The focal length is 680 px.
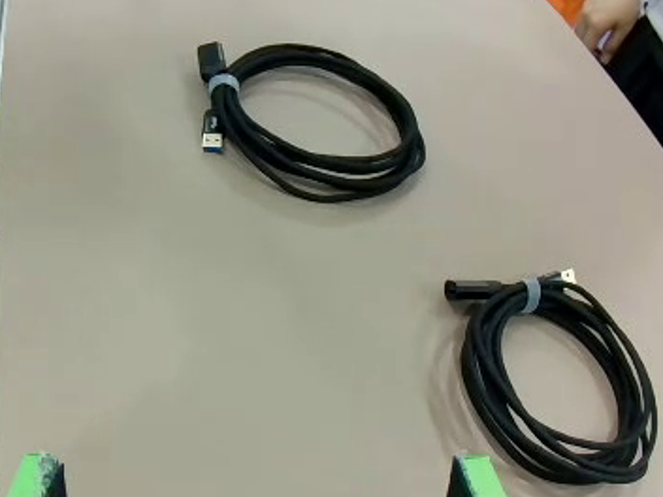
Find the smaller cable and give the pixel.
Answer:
(560, 373)

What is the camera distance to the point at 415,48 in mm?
584

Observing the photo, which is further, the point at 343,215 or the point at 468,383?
the point at 343,215

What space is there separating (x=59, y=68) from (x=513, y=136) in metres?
0.351

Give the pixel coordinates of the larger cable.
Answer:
(315, 119)

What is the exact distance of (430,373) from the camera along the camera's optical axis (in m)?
0.364

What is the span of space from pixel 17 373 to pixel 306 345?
145 mm

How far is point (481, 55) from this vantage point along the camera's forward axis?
618 mm

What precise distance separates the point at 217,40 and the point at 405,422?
318 millimetres

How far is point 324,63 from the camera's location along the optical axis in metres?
0.505

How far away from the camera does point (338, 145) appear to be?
461 mm

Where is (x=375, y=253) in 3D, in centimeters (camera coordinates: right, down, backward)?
(2.7, 0.3, -40.8)

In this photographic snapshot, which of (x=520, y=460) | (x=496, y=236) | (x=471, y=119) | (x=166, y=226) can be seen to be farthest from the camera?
(x=471, y=119)

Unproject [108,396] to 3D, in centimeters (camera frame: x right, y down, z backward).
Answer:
(-10.1, 6.7, -29.5)

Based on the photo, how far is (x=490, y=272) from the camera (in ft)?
1.410

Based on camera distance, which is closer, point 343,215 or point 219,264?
point 219,264

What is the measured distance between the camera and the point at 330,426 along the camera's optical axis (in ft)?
1.061

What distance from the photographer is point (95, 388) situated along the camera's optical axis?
295 millimetres

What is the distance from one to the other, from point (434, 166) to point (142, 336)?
250 mm
